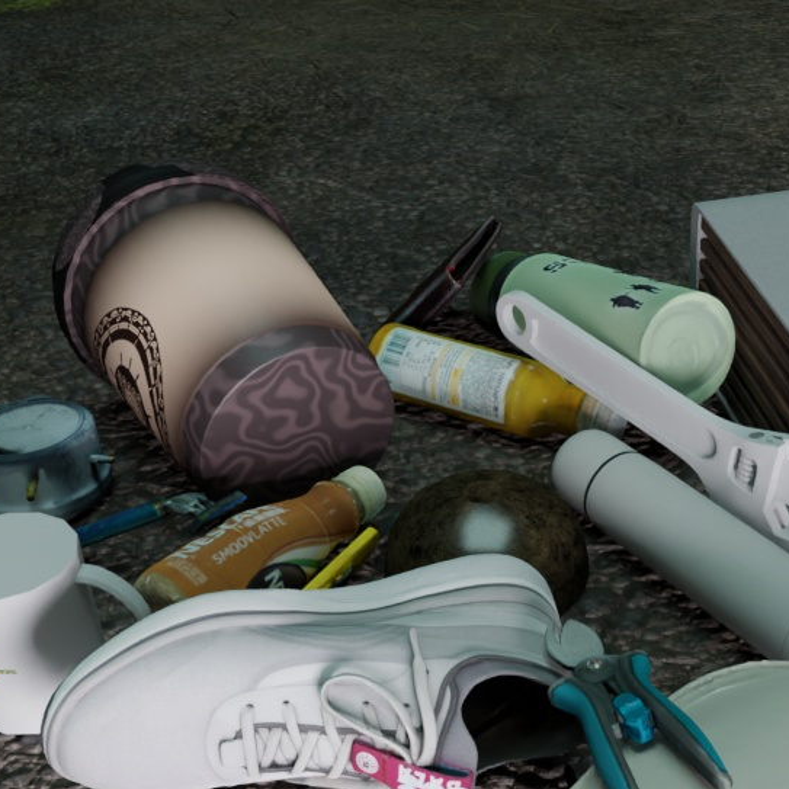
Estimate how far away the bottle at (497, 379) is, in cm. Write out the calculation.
Edges: (373, 355), (625, 423)
Physical size across the view: about 17.9 cm
Size in pixels = sqrt((625 - 373)^2 + (423 - 355)^2) = 261 px
Focal length: about 1330 px
Distance = focal length * physical size / size in pixels = 1330 * 17.9 / 261 = 91.2 cm
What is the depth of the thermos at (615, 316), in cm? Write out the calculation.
Edges: (478, 269), (733, 361)
Physical size across the view: about 18.8 cm
Size in pixels = sqrt((733 - 478)^2 + (361 - 269)^2) = 271 px
Distance = focal length * physical size / size in pixels = 1330 * 18.8 / 271 = 92.3 cm
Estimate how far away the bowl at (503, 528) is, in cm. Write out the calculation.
Edges: (388, 532), (589, 576)
Physical size across the view: about 12.0 cm
Size in pixels = sqrt((589 - 388)^2 + (576 - 532)^2) = 206 px
Distance = focal length * physical size / size in pixels = 1330 * 12.0 / 206 = 77.5 cm
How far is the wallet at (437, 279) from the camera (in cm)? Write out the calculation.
Edges: (386, 326), (495, 217)
Physical size across the view: about 11.6 cm
Size in pixels = sqrt((495 - 386)^2 + (326 - 217)^2) = 154 px
Distance = focal length * physical size / size in pixels = 1330 * 11.6 / 154 = 100.2 cm
